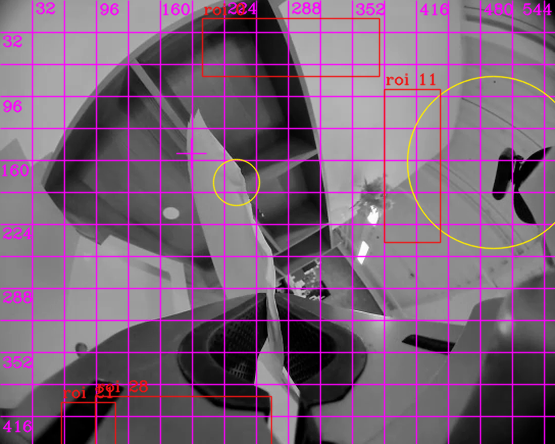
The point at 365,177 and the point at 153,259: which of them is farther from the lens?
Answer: The point at 365,177
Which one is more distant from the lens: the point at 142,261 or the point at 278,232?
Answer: The point at 278,232
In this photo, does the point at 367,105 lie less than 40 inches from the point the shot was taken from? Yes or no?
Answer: Yes
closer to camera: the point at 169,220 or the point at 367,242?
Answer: The point at 169,220
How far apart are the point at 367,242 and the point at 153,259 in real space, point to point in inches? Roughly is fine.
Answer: Roughly 176 inches
